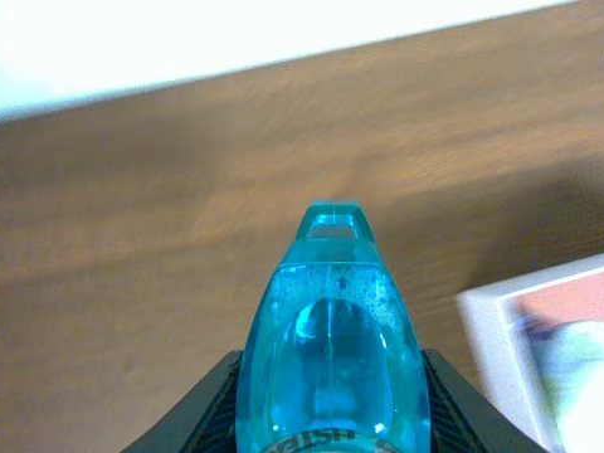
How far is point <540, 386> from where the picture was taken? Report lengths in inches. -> 9.0
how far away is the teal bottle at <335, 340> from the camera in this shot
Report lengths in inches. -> 3.0
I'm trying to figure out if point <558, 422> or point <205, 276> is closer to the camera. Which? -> point <558, 422>
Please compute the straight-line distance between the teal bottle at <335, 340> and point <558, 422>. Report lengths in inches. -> 8.7
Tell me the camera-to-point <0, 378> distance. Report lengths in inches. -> 14.1
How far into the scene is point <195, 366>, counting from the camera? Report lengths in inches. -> 13.4
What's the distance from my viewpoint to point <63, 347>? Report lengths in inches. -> 14.0
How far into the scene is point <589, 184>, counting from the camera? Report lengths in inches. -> 12.9
